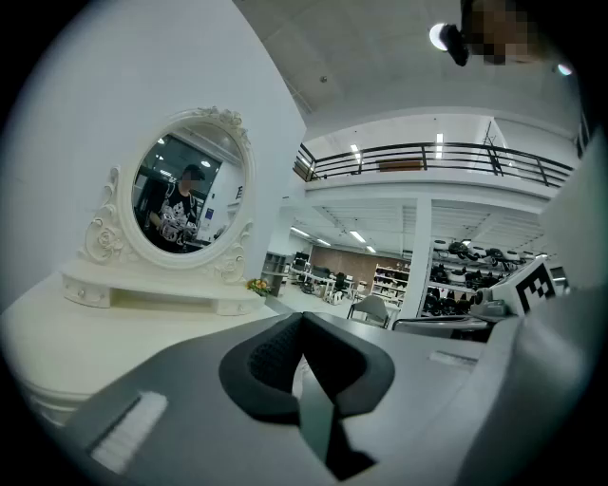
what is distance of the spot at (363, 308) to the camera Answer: The camera is 1.80 m from the spot at (363, 308).
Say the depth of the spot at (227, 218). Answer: 0.60 m, roughly.
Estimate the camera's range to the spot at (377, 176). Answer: Roughly 2.23 m from the viewpoint.
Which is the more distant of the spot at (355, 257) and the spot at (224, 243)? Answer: Looks like the spot at (355, 257).
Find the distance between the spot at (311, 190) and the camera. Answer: It's 3.14 m away.
